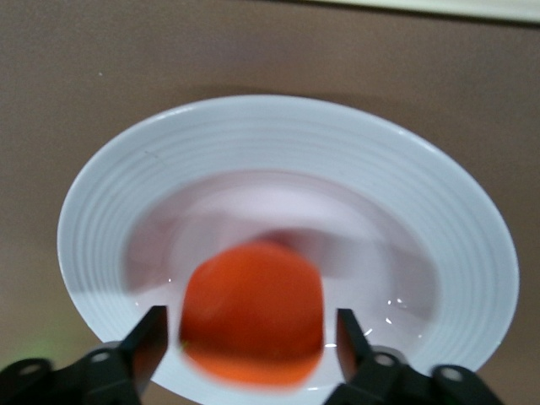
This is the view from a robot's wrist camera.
<question>What's the vertical misalignment between the gripper heading and the plate seen at (407,240), seen in the wrist cam?
1) up 1.9 inches
2) down 1.9 inches</question>
<answer>1) up 1.9 inches</answer>
<question>What's the range from the camera to the plate seen at (407,240)?
1) 5.6 inches
2) 2.8 inches
3) 11.2 inches</question>
<answer>1) 5.6 inches</answer>
<question>To grab the plate seen at (407,240), do I steer left or right?
1) left
2) right</question>
<answer>2) right</answer>
